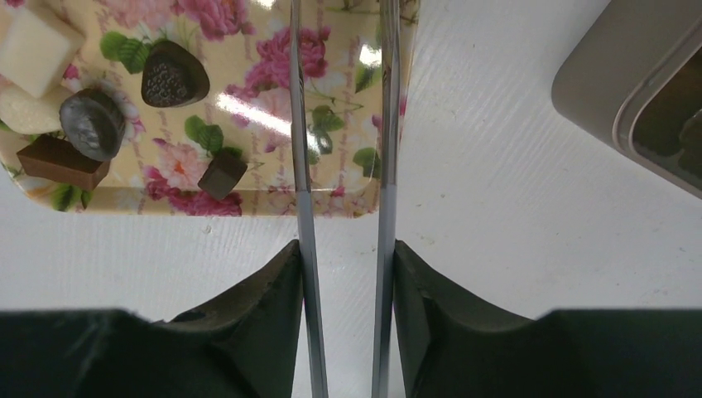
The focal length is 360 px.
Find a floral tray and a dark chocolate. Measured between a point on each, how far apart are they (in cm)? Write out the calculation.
Floral tray: pixel (233, 31), depth ≈ 17.1 cm
Dark chocolate: pixel (91, 114), depth ≈ 17.1 cm
Difference across the image ≈ 7.9 cm
Depth difference = 17.1 - 17.1 = 0.0 cm
Straight-line distance = sqrt(difference across the image^2 + depth difference^2) = sqrt(7.9^2 + 0.0^2) = 7.9 cm
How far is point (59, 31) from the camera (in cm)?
15.6
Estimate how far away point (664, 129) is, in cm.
17.2
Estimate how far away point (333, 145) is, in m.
0.21
